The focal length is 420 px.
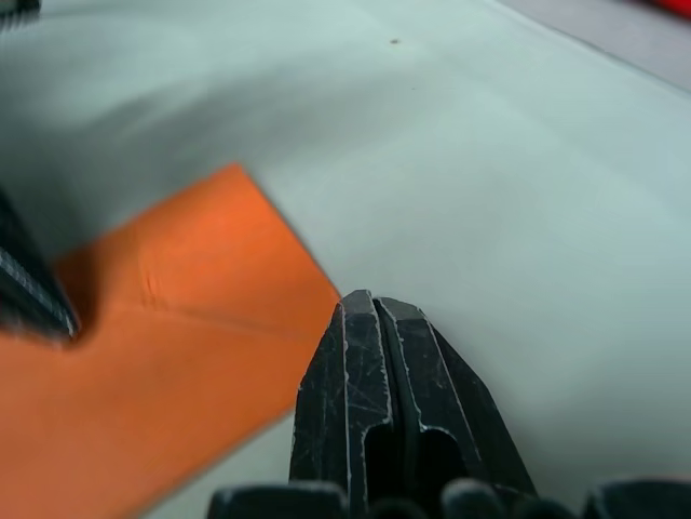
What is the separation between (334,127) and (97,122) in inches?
3.59

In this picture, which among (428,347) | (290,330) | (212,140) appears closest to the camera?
(428,347)

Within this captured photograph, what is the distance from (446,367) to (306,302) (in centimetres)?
4.7

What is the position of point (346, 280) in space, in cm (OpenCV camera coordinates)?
(0.0, 0.7, 11.6)

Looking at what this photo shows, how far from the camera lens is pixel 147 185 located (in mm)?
140

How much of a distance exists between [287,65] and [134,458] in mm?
157

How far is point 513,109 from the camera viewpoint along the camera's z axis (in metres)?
0.160

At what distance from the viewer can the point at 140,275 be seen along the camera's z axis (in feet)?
0.375

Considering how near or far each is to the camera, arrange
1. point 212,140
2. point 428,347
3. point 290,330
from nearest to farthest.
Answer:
point 428,347 < point 290,330 < point 212,140

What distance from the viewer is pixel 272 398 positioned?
0.306 ft

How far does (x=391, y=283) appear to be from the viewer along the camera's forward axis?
0.116m

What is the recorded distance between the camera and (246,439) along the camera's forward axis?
0.292 ft

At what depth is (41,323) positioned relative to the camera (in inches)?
4.01

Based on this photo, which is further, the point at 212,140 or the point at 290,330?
the point at 212,140

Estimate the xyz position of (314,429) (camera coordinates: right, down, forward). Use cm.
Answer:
(-0.4, 2.5, 6.1)

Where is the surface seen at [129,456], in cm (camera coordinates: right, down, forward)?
(-4.6, 4.3, 8.9)

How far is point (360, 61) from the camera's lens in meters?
0.183

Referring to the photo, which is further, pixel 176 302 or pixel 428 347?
pixel 176 302

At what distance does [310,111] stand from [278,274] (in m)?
0.078

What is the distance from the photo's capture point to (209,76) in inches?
6.97

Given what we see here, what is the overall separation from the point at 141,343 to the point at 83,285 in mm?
27

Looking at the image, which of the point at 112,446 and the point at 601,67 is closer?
the point at 112,446

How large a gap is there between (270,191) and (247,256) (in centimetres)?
2.8
